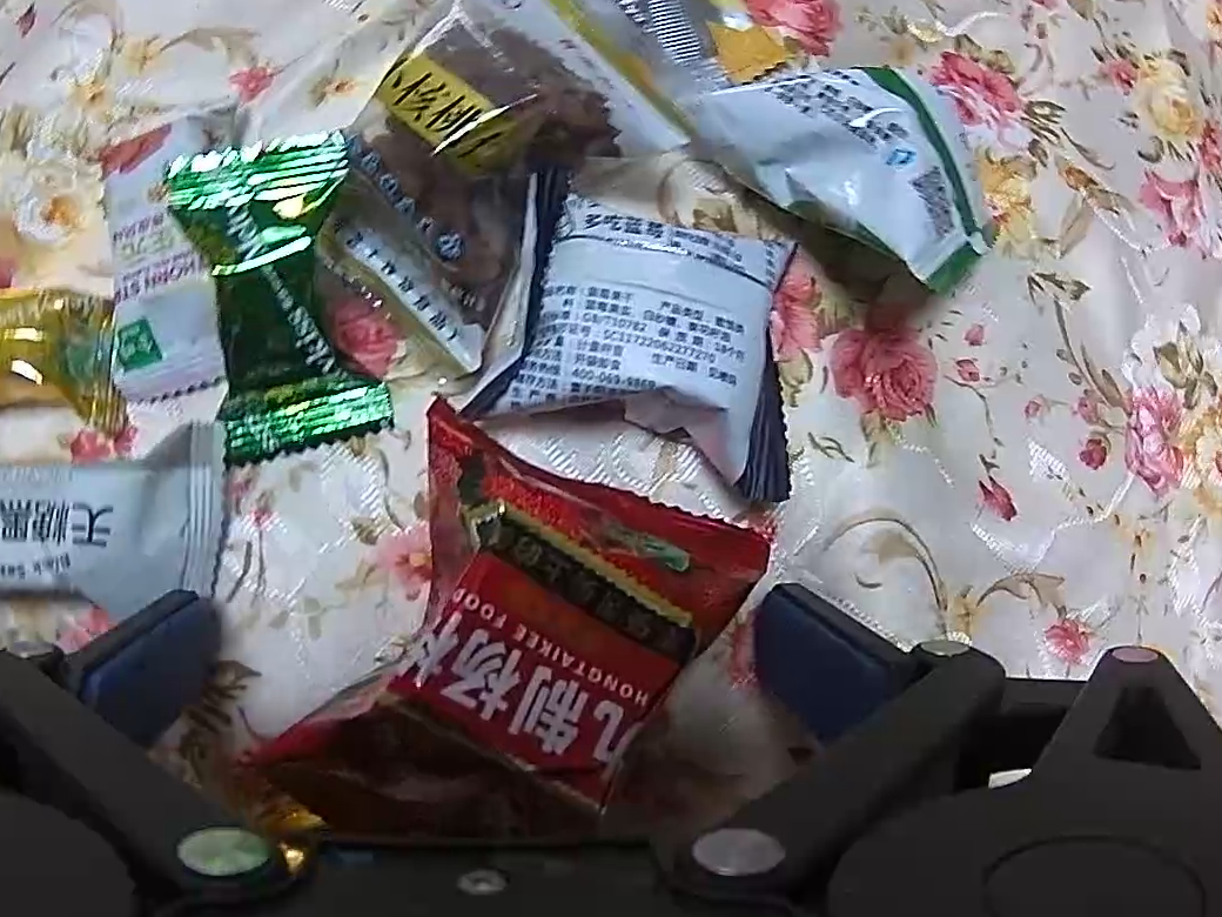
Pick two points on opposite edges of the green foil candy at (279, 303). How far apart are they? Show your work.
True size ≈ 5.6 cm
Edges: (252, 147), (304, 447)
Size in pixels = √((304 - 252)² + (447 - 147)²) = 304 px
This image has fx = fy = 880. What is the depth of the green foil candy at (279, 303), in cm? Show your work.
Distance = focal length × true size / size in pixels = 880 × 5.6 / 304 = 16.2 cm
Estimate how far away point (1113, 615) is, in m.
0.15
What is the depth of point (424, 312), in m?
0.16
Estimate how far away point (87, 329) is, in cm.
16.4
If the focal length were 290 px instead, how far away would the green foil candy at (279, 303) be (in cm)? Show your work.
Distance = focal length × true size / size in pixels = 290 × 5.6 / 304 = 5.3 cm
